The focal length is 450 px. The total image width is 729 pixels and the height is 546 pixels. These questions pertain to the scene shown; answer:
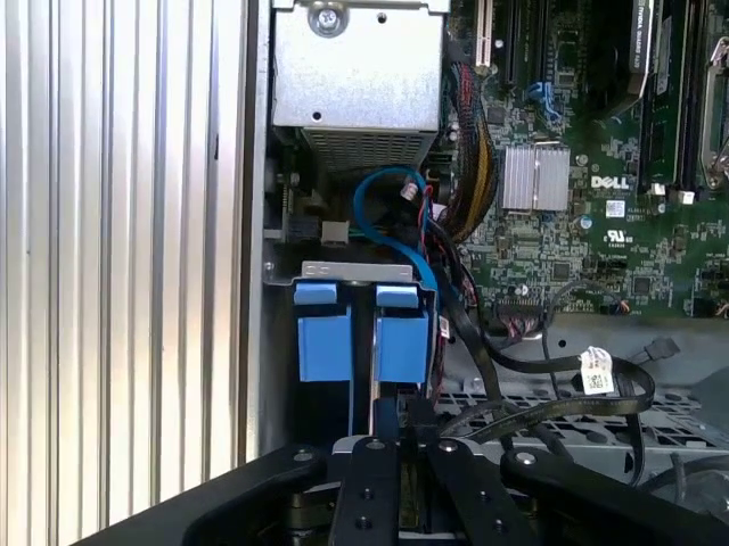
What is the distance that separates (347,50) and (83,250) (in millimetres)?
274

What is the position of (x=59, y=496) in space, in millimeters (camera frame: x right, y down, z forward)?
(-238, 170, 347)

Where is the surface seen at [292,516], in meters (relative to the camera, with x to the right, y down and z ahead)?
(-0.017, 0.056, 0.105)

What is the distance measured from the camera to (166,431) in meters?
0.34

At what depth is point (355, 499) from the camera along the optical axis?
0.294ft

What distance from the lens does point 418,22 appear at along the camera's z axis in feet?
0.54

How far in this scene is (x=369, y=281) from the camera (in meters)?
0.18

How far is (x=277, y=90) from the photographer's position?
0.17 meters

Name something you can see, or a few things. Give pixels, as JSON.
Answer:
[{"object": "blue cable", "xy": [404, 248]}]

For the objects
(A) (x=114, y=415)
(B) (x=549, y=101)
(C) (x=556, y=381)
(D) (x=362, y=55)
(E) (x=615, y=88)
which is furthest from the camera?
(A) (x=114, y=415)

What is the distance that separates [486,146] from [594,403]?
13.2 cm

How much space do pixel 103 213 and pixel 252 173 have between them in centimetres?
22.8

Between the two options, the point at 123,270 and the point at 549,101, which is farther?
the point at 123,270

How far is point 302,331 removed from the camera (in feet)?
0.59

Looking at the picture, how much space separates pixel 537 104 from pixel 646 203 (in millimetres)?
102

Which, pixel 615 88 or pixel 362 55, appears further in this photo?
pixel 615 88

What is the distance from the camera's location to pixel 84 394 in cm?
34.2

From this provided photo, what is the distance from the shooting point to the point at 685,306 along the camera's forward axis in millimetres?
314
